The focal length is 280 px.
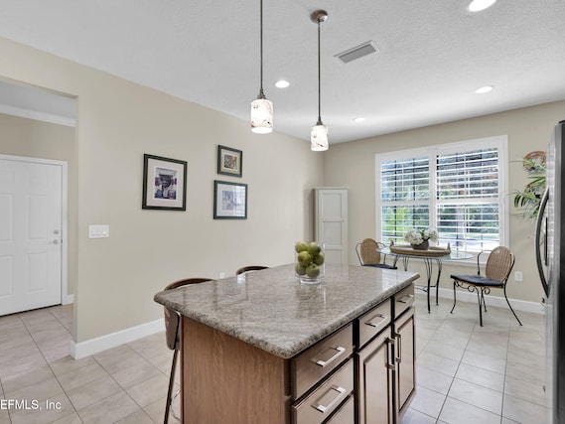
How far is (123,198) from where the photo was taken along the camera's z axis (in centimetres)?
284

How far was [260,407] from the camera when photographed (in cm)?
95

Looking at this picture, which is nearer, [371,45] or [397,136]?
[371,45]

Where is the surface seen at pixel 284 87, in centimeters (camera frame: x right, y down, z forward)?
(1, -136, 312)

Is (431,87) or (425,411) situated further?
(431,87)

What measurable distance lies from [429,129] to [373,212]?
158 centimetres

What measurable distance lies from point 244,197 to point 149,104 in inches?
67.1

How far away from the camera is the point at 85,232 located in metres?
2.55

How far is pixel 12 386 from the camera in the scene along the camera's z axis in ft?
6.66

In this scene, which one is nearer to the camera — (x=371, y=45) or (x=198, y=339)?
(x=198, y=339)

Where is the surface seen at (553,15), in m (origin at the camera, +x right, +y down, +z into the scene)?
(1.87, -1.36, 2.07)

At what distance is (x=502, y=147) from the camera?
13.2 feet

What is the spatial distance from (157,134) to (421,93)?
3.05 meters

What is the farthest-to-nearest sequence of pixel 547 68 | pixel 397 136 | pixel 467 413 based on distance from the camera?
pixel 397 136 → pixel 547 68 → pixel 467 413

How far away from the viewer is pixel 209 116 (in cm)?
368

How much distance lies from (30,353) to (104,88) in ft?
8.51

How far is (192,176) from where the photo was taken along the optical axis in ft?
11.4

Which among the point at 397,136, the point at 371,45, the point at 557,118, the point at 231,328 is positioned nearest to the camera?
the point at 231,328

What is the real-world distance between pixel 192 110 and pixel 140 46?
3.86 ft

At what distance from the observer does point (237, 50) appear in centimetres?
239

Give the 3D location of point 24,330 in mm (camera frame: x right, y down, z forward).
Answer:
(-2909, 1328, 3059)

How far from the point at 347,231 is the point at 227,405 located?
447 centimetres

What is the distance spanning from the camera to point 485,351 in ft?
9.10
